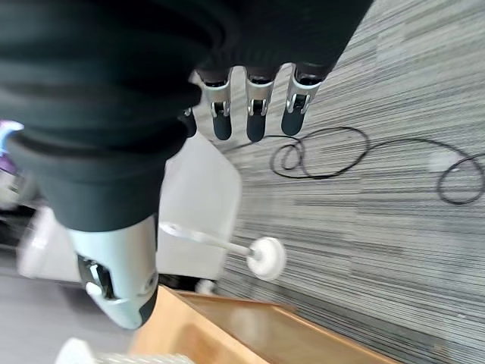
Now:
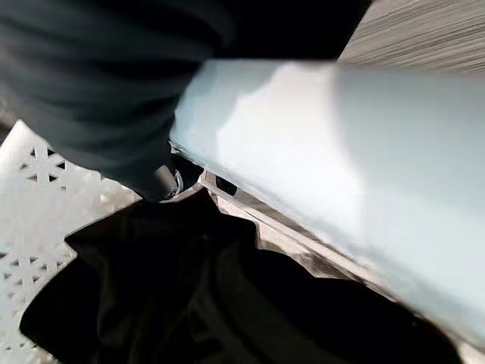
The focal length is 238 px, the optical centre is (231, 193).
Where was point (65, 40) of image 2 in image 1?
on the gripper
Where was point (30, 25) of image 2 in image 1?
on the gripper
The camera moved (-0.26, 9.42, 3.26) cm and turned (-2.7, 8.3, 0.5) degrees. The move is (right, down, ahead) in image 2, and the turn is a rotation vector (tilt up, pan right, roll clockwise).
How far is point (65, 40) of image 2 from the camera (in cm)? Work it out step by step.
Match in image 1: it moves with the camera, so can't triangulate
Depth by eye ~ 4.9 cm
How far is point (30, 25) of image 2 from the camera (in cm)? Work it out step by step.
Match in image 1: it moves with the camera, so can't triangulate
Depth by eye ~ 4.6 cm
